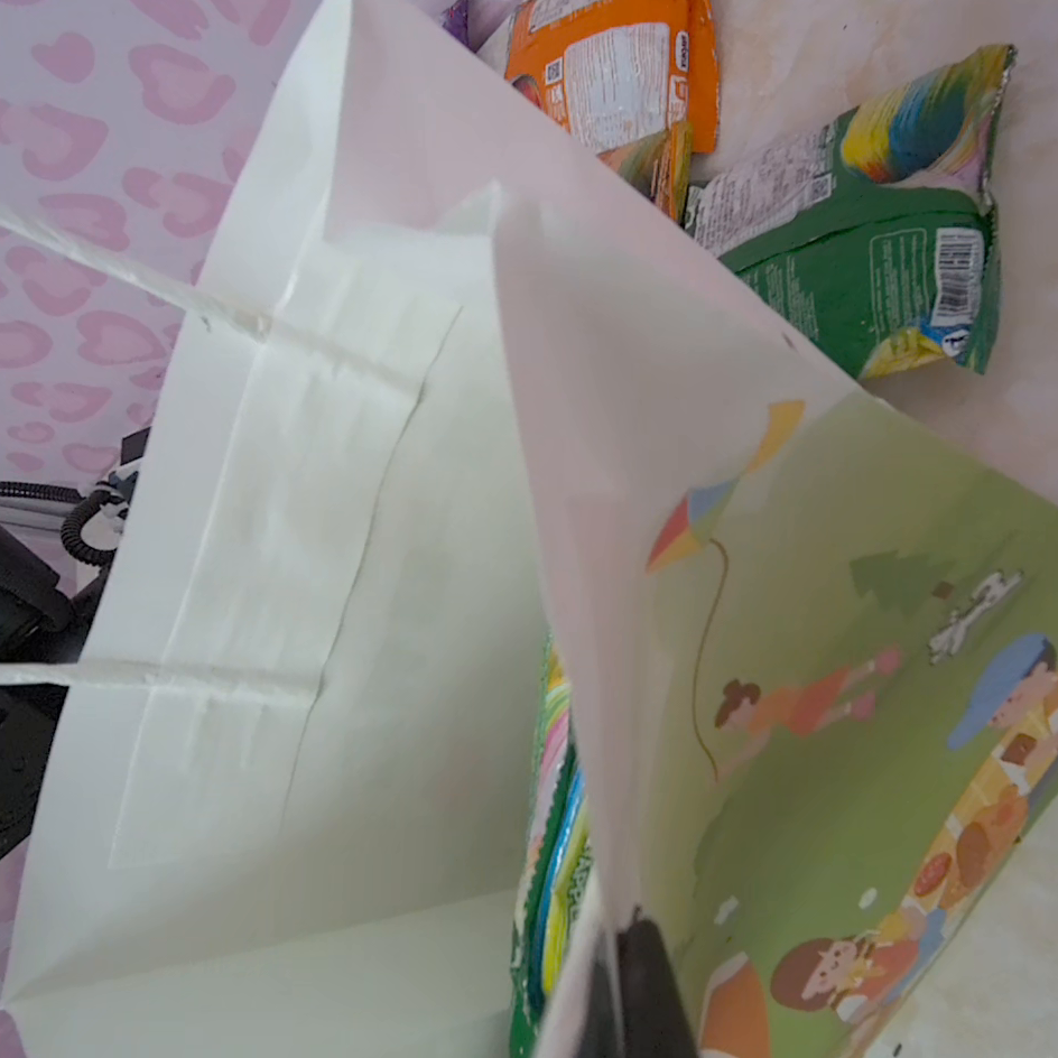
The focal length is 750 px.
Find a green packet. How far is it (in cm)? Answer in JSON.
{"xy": [851, 217], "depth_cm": 30.8}
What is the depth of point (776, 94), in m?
0.389
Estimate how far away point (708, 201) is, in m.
0.369
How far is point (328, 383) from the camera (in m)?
0.168
